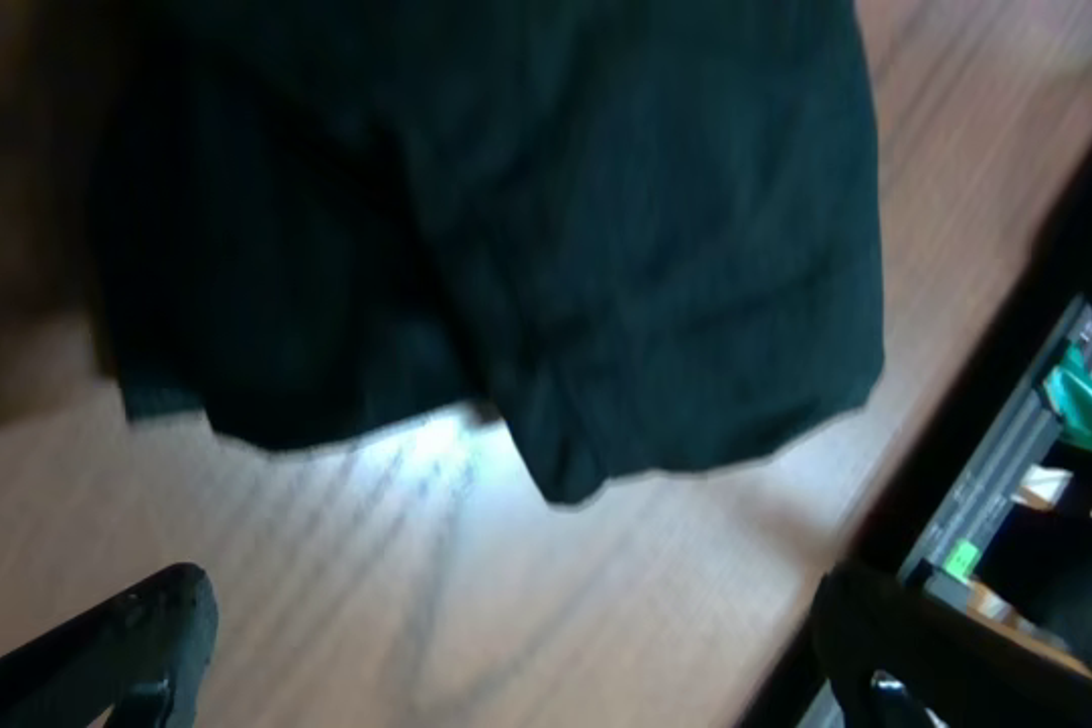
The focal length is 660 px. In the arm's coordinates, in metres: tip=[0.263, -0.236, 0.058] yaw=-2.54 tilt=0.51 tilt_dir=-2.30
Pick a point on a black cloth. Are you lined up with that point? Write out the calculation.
Black cloth: at (516, 203)
Where the gripper would land: (371, 421)
Error right in the image ≈ 0.015 m
Error up in the image ≈ 0.053 m
Image right, in the arm's axes = (cos(yaw), sin(yaw)) = (cos(-2.54), sin(-2.54)) = (-0.824, -0.566)
Image up, in the arm's axes = (-sin(yaw), cos(yaw)) = (0.566, -0.824)
Move = error right × image right + error up × image up = 0.015 × (-0.824, -0.566) + 0.053 × (0.566, -0.824) = (0.018, -0.052) m
Goal = tip + move = (0.263, -0.236) + (0.018, -0.052) = (0.281, -0.288) m
Distance to move = √(0.018² + (-0.052)²) = 0.055 m
Lined up (within 0.02 m)? 0.055 ≥ 0.02, so no
